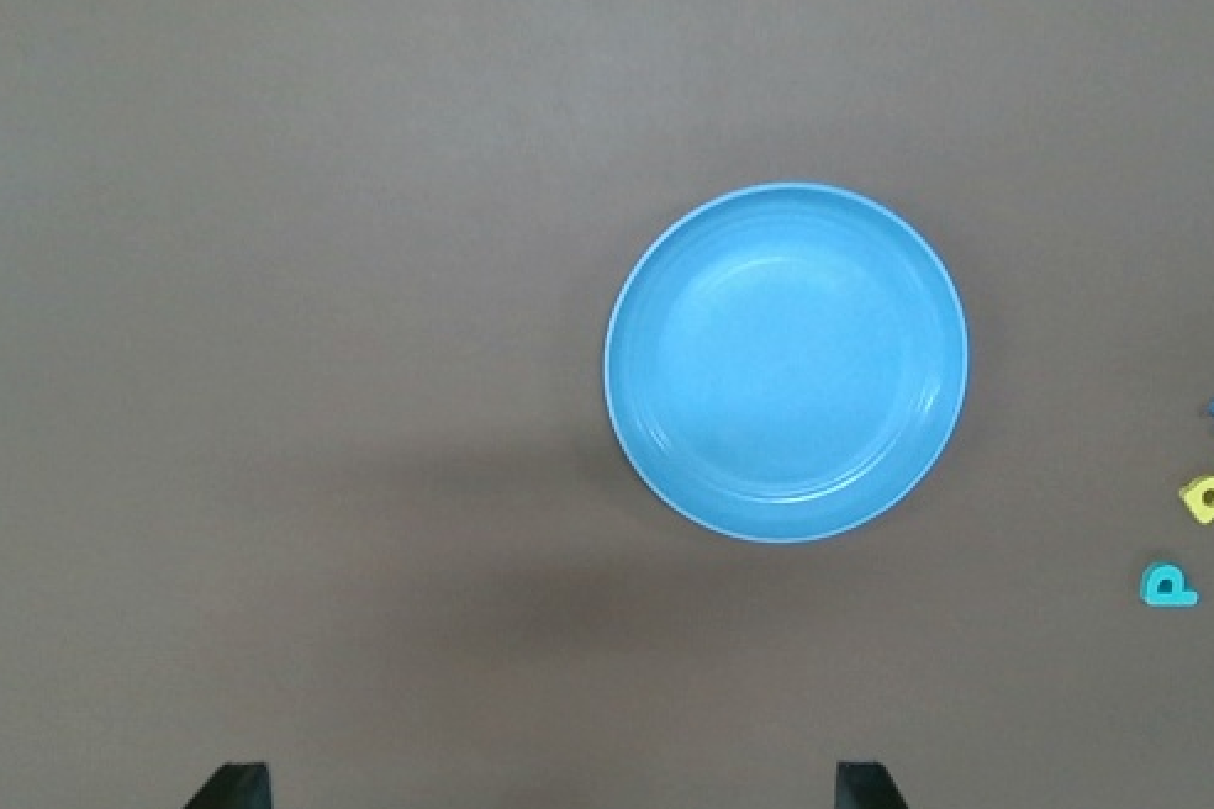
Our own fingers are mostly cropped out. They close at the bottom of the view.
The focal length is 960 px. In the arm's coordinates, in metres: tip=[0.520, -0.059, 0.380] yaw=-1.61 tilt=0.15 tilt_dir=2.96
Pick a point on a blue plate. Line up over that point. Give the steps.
Blue plate: at (788, 331)
Going straight down, the gripper lands at: (611, 380)
Gap right in the image ≈ 0.097 m
Gap up in the image ≈ 0.022 m
Image right, in the arm's axes = (cos(yaw), sin(yaw)) = (cos(-1.61), sin(-1.61)) = (-0.039, -0.999)
Image up, in the arm's axes = (-sin(yaw), cos(yaw)) = (0.999, -0.039)
Move = gap right * image right + gap up * image up = 0.097 * (-0.039, -0.999) + 0.022 * (0.999, -0.039) = (0.018, -0.098) m
New position = tip + move = (0.520, -0.059) + (0.018, -0.098) = (0.538, -0.157) m
Distance to move = sqrt(0.018^2 + (-0.098)^2) = 0.100 m
Lined up already (within 0.02 m)? 0.100 >= 0.02, so no
